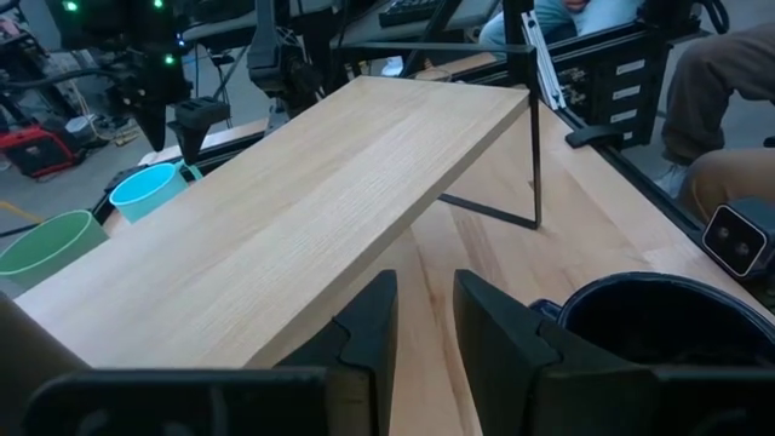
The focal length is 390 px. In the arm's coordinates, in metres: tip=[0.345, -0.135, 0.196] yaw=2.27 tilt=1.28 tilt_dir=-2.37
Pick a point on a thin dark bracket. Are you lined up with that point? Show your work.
Thin dark bracket: pixel (528, 62)
Spot straight below the gripper: (452, 395)
Error right in the picture ≈ 0.087 m
Error up in the picture ≈ 0.220 m
Picture right, in the arm's axes = (cos(yaw), sin(yaw)) = (cos(2.27), sin(2.27)) = (-0.644, 0.765)
Picture up, in the arm's axes = (-sin(yaw), cos(yaw)) = (-0.765, -0.644)
Move = error right × picture right + error up × picture up = 0.087 × (-0.644, 0.765) + 0.220 × (-0.765, -0.644) = (-0.224, -0.075) m
New position = tip + move = (0.345, -0.135) + (-0.224, -0.075) = (0.121, -0.210) m
Distance to move = √((-0.224)² + (-0.075)²) = 0.236 m
Lined up (within 0.02 m)? 0.236 ≥ 0.02, so no
